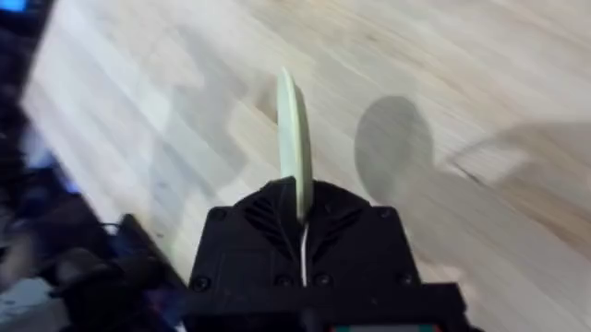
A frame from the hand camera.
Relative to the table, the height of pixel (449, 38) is 0.000 m.
